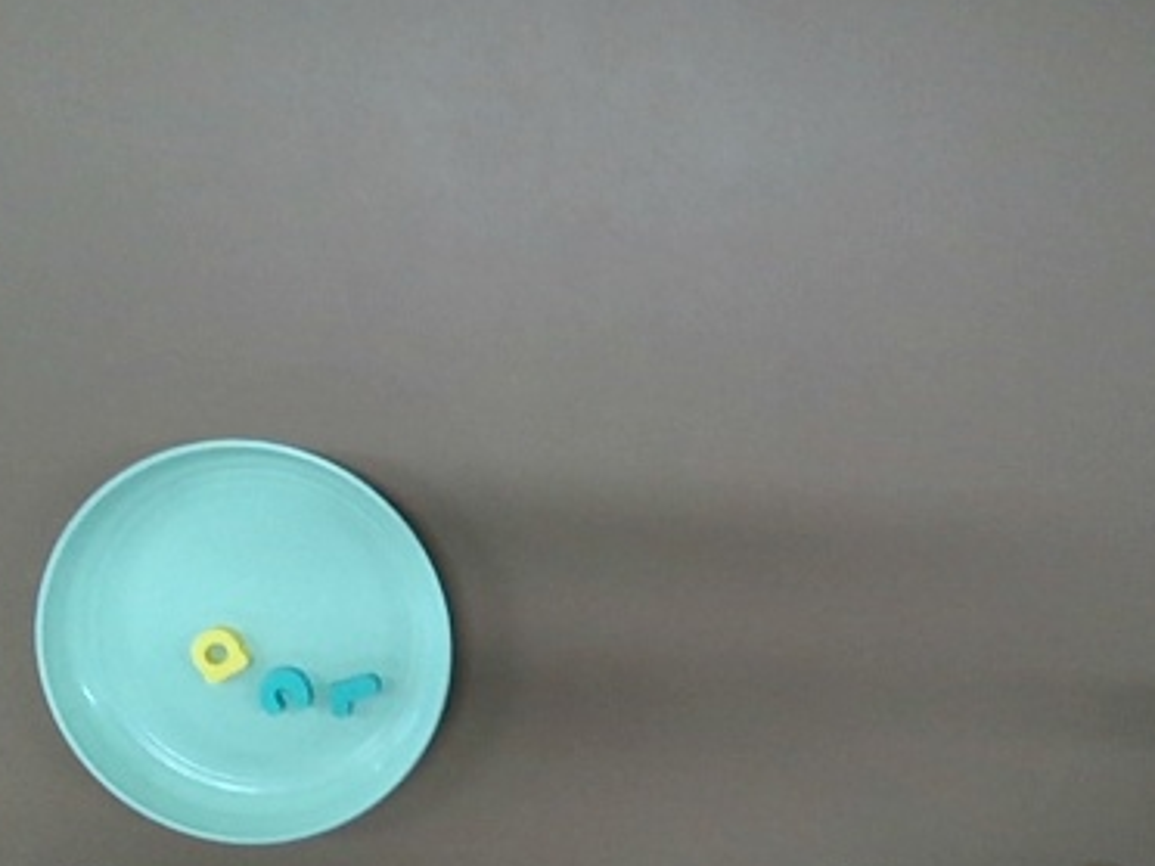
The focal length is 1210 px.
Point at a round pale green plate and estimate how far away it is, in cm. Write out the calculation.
Position in the image: (243, 535)
Edges: (38, 642), (448, 642)
Span in the image = 448 - 38 = 410 px
Actual span ≈ 19.7 cm
Distance = focal length × actual span / span in the image = 1210 × 19.7 / 410 = 58.1 cm
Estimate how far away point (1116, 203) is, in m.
0.557
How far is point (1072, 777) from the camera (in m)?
0.596
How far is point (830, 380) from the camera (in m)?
0.572
